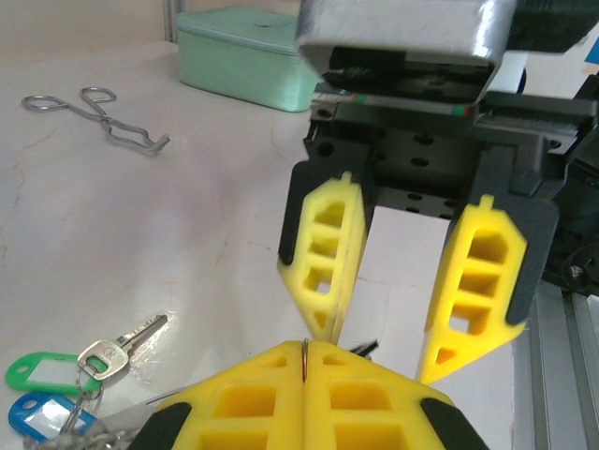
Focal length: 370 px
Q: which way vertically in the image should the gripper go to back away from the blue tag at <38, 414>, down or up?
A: up
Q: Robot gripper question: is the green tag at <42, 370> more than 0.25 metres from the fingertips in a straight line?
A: No.
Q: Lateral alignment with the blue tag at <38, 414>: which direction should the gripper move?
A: left
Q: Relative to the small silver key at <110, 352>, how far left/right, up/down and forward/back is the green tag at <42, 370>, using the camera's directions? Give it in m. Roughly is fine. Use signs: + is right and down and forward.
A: -0.03, +0.01, -0.01
